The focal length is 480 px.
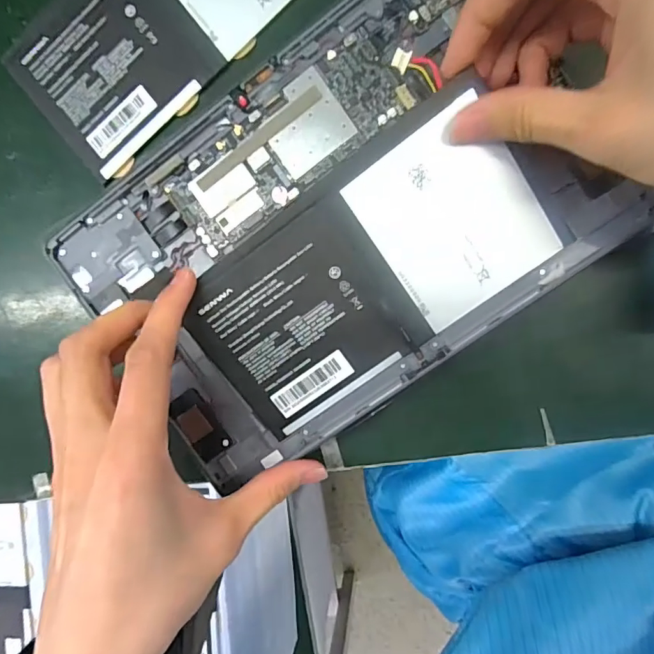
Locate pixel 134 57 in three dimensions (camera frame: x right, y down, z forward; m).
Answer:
(-0.104, -0.146, 0.270)

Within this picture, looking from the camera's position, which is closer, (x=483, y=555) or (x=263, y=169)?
(x=263, y=169)

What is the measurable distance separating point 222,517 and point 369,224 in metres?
0.146

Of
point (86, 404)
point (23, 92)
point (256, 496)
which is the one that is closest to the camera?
point (86, 404)

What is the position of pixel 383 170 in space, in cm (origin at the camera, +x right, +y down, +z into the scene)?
(2.5, -6.9, 21.5)

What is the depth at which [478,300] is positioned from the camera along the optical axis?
22.9 cm

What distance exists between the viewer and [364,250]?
22.4cm

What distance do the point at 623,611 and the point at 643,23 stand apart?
259mm

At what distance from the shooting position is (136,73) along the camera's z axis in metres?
0.270

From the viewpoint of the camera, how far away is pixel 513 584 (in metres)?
0.257

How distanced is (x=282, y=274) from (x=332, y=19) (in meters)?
0.122

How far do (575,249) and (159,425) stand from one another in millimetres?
201

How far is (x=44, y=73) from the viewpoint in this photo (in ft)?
0.909

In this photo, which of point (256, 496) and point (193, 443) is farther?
point (193, 443)

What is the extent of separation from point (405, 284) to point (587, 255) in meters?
0.086

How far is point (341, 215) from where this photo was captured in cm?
22.0

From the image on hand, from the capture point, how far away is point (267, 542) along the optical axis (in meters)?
0.440

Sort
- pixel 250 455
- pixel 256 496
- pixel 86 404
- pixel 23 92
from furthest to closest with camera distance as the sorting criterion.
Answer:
pixel 23 92 → pixel 250 455 → pixel 256 496 → pixel 86 404

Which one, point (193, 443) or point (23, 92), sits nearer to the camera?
point (193, 443)

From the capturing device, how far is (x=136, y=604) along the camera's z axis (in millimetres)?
179

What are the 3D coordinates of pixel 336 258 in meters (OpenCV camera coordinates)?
(0.005, -0.032, 0.225)

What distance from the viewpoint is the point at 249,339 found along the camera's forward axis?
0.773 ft

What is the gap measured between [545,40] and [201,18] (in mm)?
173
